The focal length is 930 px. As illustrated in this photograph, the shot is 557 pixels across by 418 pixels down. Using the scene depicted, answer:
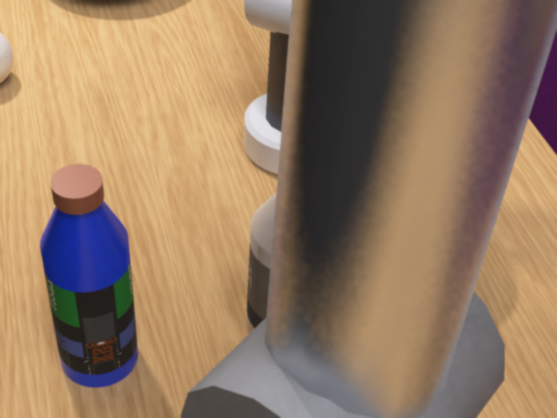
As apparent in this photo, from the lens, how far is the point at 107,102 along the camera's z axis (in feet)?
2.842

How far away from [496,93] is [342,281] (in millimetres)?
88

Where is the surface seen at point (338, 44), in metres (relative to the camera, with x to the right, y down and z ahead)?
(0.017, -0.045, 0.255)

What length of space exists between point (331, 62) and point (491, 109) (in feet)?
0.154

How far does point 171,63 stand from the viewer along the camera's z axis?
36.07 inches

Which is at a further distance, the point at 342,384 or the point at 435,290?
the point at 342,384

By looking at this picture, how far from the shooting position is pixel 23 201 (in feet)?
2.511

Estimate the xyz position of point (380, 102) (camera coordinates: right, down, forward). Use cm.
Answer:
(2.8, -3.0, 25.9)

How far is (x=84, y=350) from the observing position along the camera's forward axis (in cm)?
60.9

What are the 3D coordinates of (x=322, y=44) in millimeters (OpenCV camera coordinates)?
(12, -46, 260)

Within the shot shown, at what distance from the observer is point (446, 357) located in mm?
362

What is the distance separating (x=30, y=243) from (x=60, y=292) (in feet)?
0.561

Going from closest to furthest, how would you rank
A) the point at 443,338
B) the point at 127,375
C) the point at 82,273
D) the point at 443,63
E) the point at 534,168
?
the point at 443,63 < the point at 443,338 < the point at 82,273 < the point at 127,375 < the point at 534,168

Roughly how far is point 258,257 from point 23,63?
41.1 cm

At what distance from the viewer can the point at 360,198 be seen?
285 mm

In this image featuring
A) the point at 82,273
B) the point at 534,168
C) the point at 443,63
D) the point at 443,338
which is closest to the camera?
the point at 443,63

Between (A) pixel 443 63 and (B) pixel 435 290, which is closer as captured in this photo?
(A) pixel 443 63

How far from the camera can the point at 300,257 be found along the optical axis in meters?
0.321

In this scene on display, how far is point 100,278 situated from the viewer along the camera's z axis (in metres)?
0.565

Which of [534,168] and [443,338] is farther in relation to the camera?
[534,168]

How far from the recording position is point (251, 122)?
0.800m

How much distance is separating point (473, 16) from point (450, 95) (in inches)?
0.99

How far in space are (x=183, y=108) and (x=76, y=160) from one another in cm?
11.8
